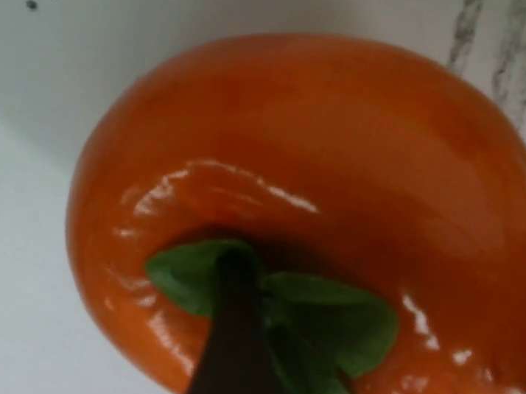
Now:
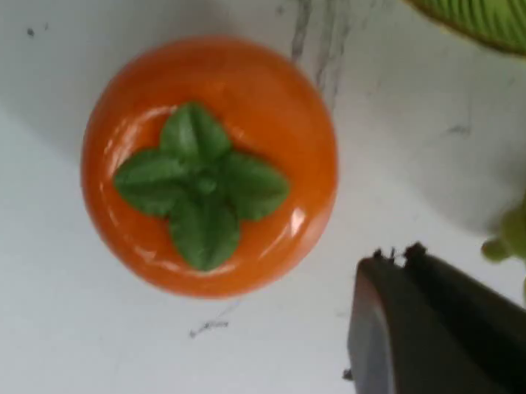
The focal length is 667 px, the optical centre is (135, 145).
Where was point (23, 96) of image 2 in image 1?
[22, 102]
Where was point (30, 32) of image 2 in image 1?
[31, 4]
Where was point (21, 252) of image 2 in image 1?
[30, 317]
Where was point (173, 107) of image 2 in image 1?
moved
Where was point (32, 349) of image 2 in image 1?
out of view
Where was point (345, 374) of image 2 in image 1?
out of view
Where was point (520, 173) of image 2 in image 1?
out of view
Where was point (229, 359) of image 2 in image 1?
out of view
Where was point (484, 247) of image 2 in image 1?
out of view
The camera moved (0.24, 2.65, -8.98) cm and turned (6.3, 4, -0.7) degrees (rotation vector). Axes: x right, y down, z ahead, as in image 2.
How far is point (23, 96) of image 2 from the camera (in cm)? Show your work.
In image 1: (22, 102)
Lens distortion: small
Corrected for the turn = (22, 102) rotated by (-6.3, -4, 0.7) degrees = (-26, 174)
Parallax in y = 174 - 96 = 78 px
Pixels from centre = 174 - 145 = 29 px
Depth = (focal length * move down - pixels from centre * move ahead) / parallax = (667 * 2.65 - 29 * (-8.98)) / 78 = (1767.55 - (-260.42)) / 78 = 2027.97 / 78 = 26.0 cm
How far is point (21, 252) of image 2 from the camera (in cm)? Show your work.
In image 1: (30, 317)
Lens distortion: small
Corrected for the turn = (30, 317) rotated by (-6.3, -4, 0.7) degrees = (-26, 399)
Parallax in y = 399 - 252 = 147 px
Pixels from centre = 399 - 145 = 254 px
Depth = (focal length * move down - pixels from centre * move ahead) / parallax = (667 * 2.65 - 254 * (-8.98)) / 147 = (1767.55 - (-2280.92)) / 147 = 4048.47 / 147 = 27.5 cm
